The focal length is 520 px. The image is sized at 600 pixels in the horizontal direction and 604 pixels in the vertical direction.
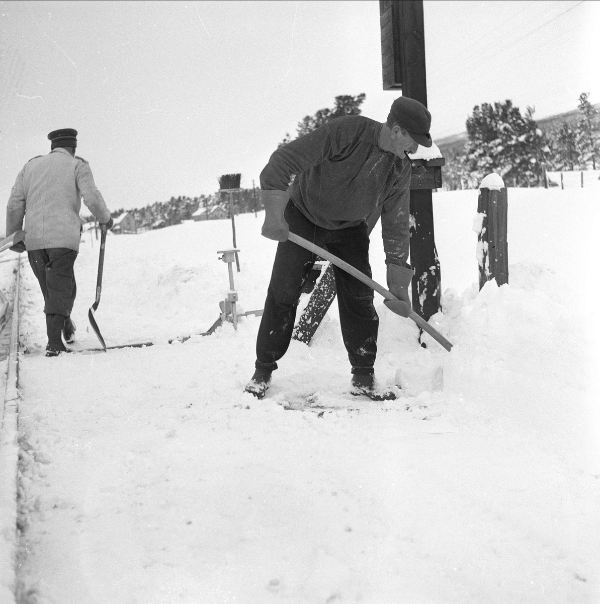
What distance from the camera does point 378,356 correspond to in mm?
3658

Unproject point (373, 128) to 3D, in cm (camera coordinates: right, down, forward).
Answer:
(38, -90, 268)

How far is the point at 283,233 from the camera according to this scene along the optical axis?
8.86 ft

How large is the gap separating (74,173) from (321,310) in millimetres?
2262

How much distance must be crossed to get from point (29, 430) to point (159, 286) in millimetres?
6178

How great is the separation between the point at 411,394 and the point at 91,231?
122 inches

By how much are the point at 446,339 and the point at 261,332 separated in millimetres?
1169

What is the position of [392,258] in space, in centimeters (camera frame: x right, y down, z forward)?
(55, -26, 305)

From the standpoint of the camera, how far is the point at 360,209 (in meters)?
2.84

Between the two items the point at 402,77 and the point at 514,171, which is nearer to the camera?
the point at 402,77

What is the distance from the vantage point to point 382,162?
2.72 m

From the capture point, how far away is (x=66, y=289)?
4316 mm

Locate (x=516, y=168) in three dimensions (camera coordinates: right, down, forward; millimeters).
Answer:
(22427, -13816, 53406)

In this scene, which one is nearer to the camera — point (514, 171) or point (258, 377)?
point (258, 377)

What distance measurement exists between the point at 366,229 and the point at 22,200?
9.26ft

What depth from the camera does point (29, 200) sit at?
410 centimetres

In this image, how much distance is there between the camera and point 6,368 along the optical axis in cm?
355

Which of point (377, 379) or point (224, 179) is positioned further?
point (224, 179)

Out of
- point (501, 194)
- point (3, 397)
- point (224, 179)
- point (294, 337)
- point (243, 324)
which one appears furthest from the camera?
point (224, 179)

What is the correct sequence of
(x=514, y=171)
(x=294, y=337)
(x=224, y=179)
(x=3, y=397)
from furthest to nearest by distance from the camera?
1. (x=514, y=171)
2. (x=224, y=179)
3. (x=294, y=337)
4. (x=3, y=397)

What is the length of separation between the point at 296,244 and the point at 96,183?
7.53ft

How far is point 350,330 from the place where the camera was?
3.13 metres

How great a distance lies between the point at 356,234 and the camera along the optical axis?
3.06m
